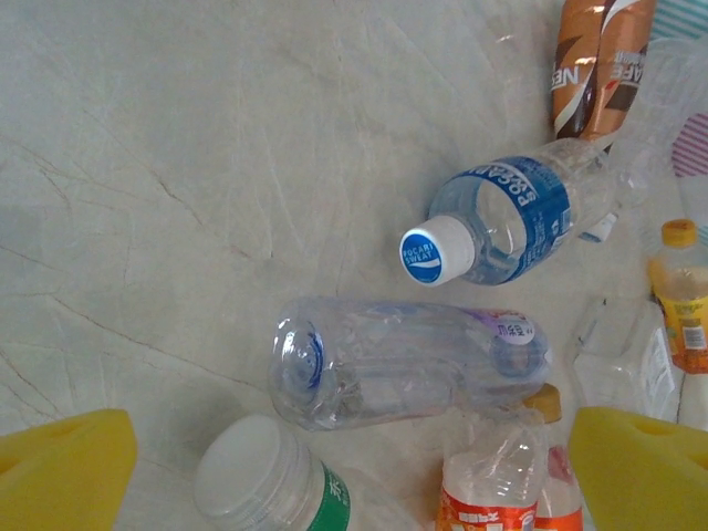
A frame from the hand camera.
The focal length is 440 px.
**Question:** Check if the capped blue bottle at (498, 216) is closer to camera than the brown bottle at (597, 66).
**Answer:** yep

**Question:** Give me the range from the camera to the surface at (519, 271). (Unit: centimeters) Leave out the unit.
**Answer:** 21.9

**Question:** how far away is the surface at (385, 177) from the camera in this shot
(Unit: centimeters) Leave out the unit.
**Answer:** 23.1

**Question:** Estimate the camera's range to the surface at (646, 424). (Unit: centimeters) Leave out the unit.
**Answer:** 8.0

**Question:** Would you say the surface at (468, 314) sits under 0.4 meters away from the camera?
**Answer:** yep

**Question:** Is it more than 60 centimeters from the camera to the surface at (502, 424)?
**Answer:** nope

